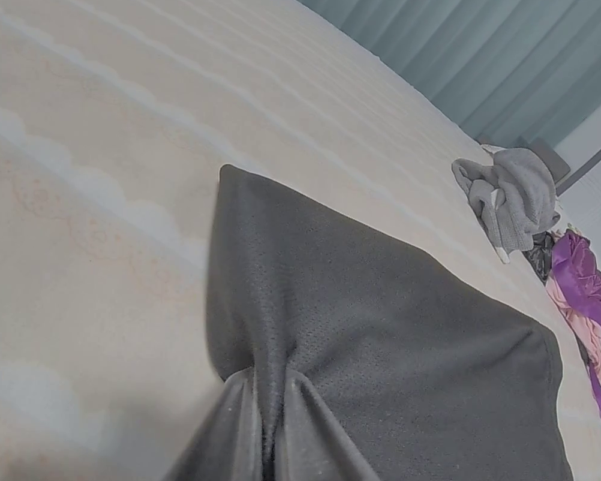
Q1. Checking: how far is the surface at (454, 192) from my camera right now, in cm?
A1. About 42.8 cm.

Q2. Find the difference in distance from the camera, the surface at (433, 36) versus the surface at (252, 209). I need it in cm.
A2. About 104.8 cm.

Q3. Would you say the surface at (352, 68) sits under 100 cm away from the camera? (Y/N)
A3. Y.

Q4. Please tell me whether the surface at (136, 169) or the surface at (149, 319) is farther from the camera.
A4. The surface at (136, 169).

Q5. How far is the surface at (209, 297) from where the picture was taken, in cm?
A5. About 11.5 cm.

